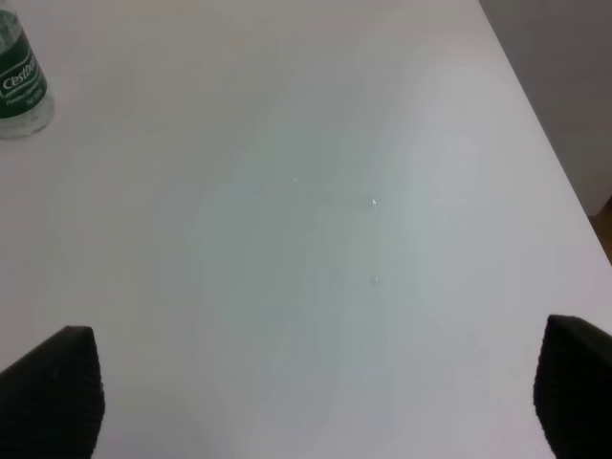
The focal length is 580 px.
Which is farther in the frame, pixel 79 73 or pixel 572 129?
pixel 572 129

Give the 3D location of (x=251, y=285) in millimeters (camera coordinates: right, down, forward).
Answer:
(-34, 33, 349)

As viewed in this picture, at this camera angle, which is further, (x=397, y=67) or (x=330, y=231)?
(x=397, y=67)

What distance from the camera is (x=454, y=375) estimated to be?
0.330 m

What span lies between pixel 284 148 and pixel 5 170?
185 mm

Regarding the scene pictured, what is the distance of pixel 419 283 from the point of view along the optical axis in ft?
1.199

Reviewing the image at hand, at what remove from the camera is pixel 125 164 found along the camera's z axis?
15.56 inches

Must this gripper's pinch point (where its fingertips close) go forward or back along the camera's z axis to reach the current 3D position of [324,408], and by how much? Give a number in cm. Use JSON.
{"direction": "forward", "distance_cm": 18.9}

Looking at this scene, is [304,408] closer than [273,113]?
Yes

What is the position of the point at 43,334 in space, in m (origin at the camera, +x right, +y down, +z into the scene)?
(-0.142, 0.056, 0.315)

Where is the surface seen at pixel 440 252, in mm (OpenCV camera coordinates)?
(87, 15, 382)

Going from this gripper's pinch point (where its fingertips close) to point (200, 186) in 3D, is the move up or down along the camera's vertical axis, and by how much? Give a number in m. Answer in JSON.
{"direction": "up", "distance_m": 0.059}

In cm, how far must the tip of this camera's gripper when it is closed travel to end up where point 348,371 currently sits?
21.0

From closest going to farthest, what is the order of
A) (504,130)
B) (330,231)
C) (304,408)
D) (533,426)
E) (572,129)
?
(533,426), (304,408), (330,231), (504,130), (572,129)

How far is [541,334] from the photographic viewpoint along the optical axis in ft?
0.361

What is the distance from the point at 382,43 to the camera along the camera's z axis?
0.514m

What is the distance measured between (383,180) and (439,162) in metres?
0.049

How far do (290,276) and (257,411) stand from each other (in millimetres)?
85

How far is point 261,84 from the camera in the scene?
18.21 inches

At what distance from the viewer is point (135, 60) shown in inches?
18.22

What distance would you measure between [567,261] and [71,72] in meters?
0.383

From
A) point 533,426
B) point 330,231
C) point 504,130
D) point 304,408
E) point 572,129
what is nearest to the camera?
point 533,426

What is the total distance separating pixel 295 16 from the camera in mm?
525

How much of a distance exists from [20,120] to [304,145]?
0.190 meters

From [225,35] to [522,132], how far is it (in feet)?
0.844

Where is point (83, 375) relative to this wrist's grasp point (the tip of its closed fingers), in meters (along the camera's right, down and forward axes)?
(-0.041, -0.005, -0.019)

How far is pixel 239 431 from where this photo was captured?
29.6 centimetres
